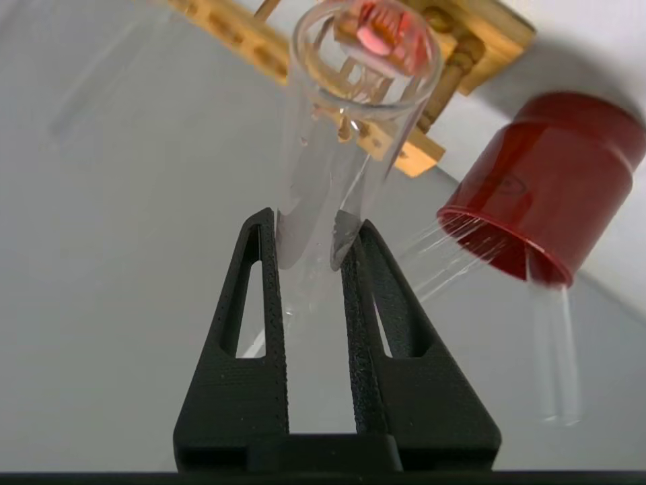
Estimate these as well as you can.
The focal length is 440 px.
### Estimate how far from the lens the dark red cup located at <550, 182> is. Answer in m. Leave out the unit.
0.224

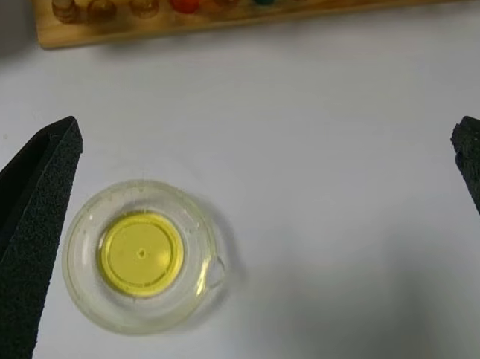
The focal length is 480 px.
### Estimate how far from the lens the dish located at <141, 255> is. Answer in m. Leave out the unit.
0.320

